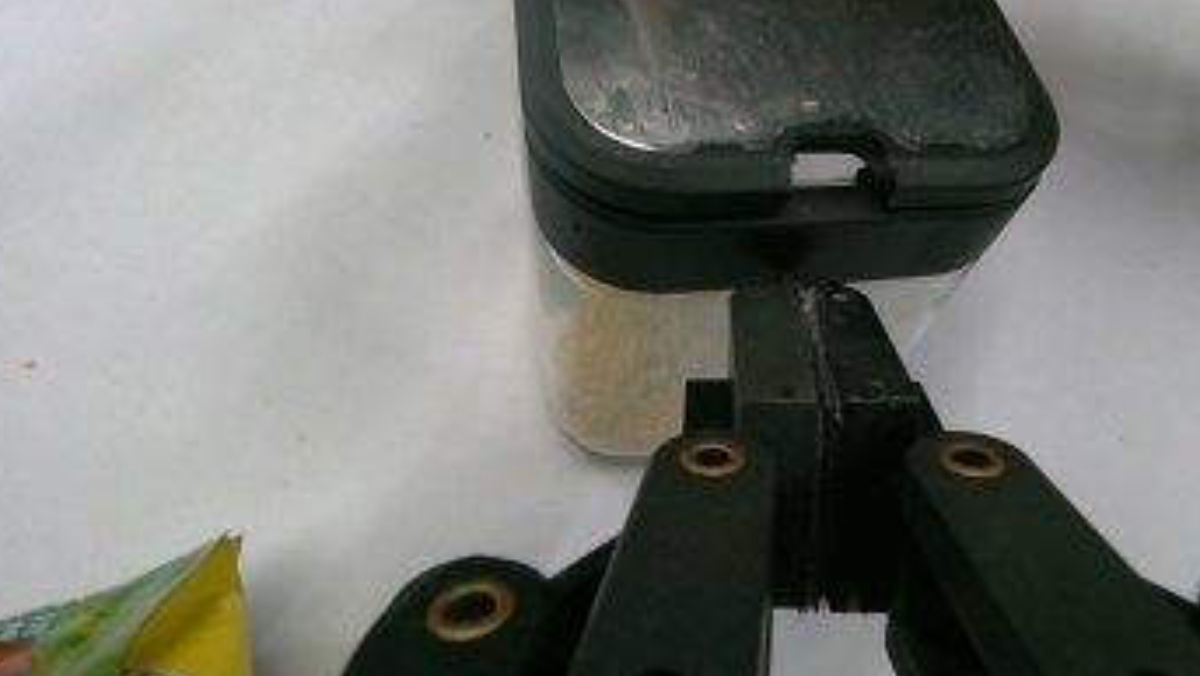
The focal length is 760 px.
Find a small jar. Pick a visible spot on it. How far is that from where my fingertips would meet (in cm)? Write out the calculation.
Where the fingertips would meet: at (786, 372), depth ≈ 11.2 cm
Small jar: at (771, 43), depth ≈ 10.7 cm
Forward = object depth - fingertip depth = 10.7 - 11.2 = -0.5 cm
Right of the fingertips ≈ -0.3 cm
Down from the fingertips ≈ -4.7 cm
Straight-line distance = sqrt(forward^2 + right^2 + down^2) = sqrt((-0.5)^2 + (-0.3)^2 + (-4.7)^2) = 4.7 cm
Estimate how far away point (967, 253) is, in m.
0.111
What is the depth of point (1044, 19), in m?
0.265
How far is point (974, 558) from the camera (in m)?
0.061
